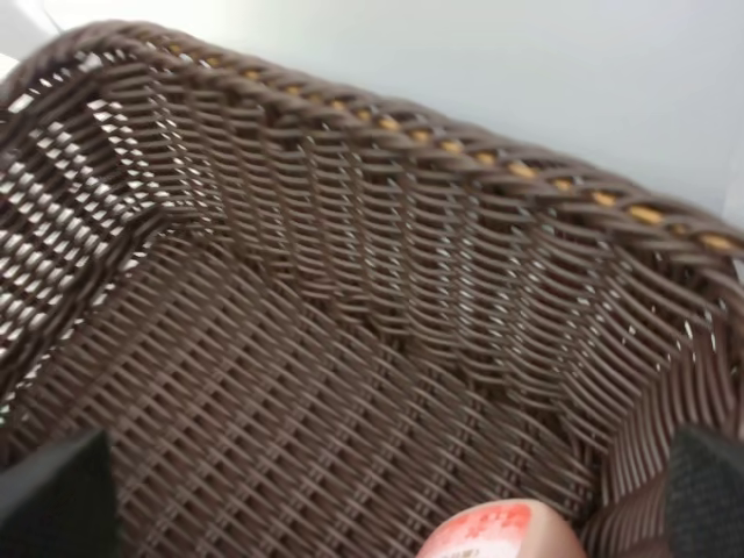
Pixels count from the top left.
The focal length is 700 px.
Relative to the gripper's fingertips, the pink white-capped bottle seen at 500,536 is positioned 3.1 cm right, 6.5 cm down and 5.5 cm forward.
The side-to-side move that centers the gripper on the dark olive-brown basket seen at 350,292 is 1.2 cm left.
